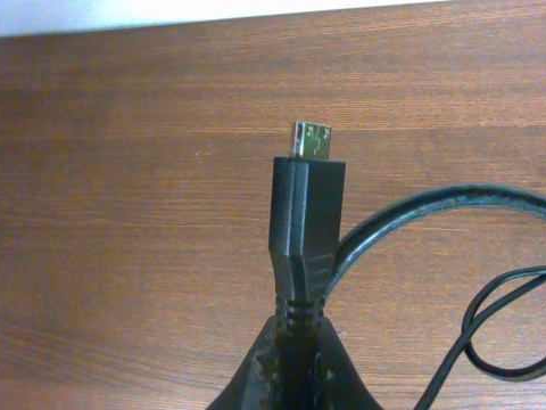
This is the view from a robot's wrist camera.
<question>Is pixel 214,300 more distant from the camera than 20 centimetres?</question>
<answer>Yes.</answer>
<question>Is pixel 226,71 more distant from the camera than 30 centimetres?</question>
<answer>Yes.</answer>
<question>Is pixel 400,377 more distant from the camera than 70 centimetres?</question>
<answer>No.</answer>
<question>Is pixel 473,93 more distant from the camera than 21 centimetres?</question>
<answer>Yes.</answer>
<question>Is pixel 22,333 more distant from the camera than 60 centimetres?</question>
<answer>No.</answer>
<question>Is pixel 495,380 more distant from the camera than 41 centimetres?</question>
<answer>No.</answer>
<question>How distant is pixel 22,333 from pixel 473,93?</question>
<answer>Roughly 56.1 centimetres.</answer>
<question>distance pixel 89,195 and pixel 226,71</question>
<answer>Roughly 21.9 centimetres.</answer>
